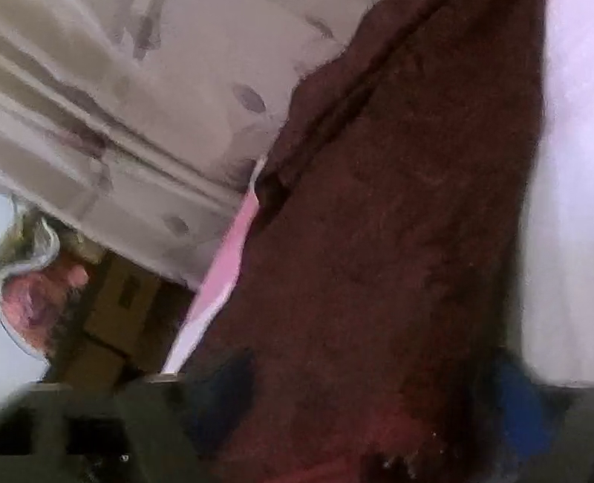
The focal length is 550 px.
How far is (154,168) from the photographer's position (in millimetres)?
1085

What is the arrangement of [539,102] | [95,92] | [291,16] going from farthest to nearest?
[95,92]
[291,16]
[539,102]

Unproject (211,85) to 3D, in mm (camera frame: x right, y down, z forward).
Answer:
(-154, -270, 933)

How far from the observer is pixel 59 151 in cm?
123.3

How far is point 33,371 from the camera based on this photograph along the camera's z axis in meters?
1.621

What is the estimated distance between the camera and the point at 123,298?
1.367 meters

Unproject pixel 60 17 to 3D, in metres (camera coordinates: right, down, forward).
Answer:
(-0.440, -0.396, 0.882)

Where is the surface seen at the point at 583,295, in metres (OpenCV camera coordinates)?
(0.077, 0.015, 0.135)

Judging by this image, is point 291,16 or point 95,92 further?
point 95,92

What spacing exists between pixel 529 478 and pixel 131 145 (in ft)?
3.485

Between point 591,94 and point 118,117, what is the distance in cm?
93.6

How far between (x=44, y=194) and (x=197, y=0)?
0.789 metres

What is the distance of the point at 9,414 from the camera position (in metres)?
0.080

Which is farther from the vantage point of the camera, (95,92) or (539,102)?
(95,92)

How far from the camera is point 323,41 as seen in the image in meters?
0.774

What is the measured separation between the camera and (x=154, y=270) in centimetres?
139.3

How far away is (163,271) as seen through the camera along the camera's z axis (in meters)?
1.397

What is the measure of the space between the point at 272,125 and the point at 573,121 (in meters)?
0.832

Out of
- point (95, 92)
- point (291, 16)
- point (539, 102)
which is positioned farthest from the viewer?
point (95, 92)

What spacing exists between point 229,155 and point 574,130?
90.7cm

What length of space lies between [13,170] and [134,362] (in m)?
0.593

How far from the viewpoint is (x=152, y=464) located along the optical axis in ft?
0.226

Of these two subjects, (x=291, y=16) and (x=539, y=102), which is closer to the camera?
(x=539, y=102)
